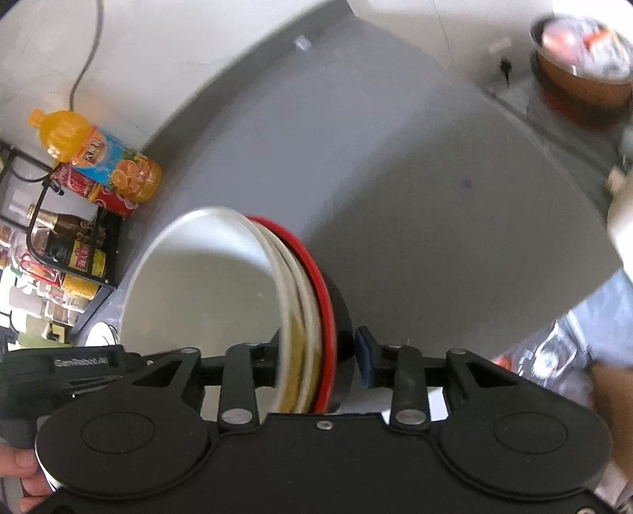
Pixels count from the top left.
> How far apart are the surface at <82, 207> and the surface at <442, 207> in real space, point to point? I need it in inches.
26.7 inches.
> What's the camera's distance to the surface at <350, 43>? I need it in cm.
33.2 centimeters.
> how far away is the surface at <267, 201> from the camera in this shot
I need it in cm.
29.6 centimeters.
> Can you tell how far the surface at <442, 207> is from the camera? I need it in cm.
20.6 centimeters.
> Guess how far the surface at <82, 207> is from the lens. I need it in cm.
47.5 centimeters.
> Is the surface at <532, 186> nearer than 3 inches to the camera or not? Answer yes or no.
No.
